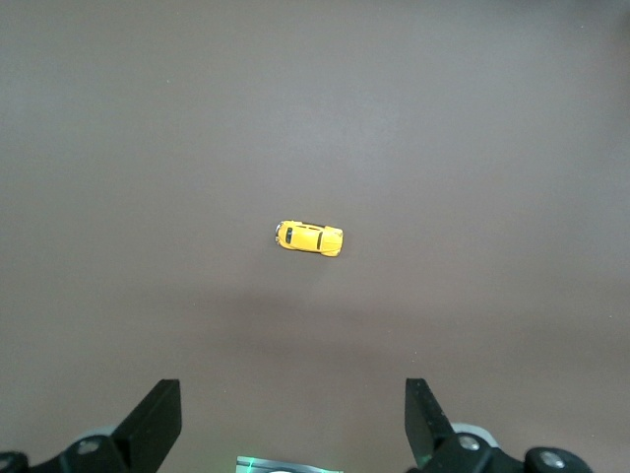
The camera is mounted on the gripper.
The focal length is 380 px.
Input: Looking at this photo, what's the depth of point (118, 243) in cm?
Output: 64.8
Input: Looking at this photo, what's the depth of point (253, 326) in cm?
Output: 66.1
Input: Looking at this photo, what's the depth of point (128, 290) in cm?
Output: 65.7
Input: Looking at this photo, what's the depth of point (519, 89) in cm?
Output: 61.0
Input: Looking at this photo, what's the depth of point (535, 199) in cm?
Output: 63.0
Input: Looking at this photo, what's the depth of point (500, 446) in cm?
Output: 67.8
